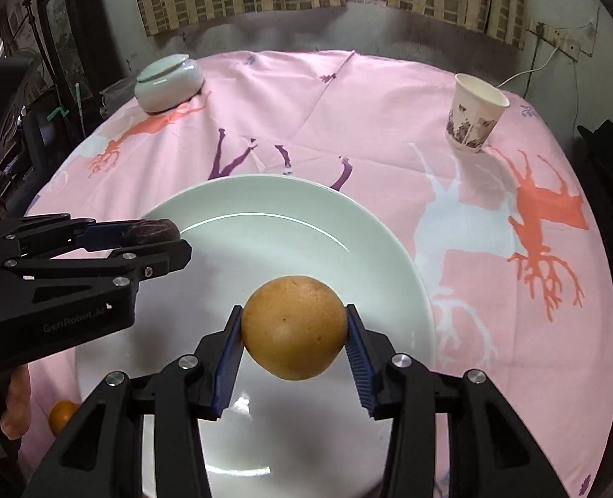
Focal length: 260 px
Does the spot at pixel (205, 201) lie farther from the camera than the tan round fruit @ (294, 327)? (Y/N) Y.
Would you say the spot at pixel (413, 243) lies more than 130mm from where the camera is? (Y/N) Y.
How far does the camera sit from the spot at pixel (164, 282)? 190mm.
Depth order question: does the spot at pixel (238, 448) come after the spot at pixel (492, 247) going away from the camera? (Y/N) N.
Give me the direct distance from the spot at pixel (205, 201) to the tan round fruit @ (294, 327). 153mm.
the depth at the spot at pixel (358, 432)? 126mm.
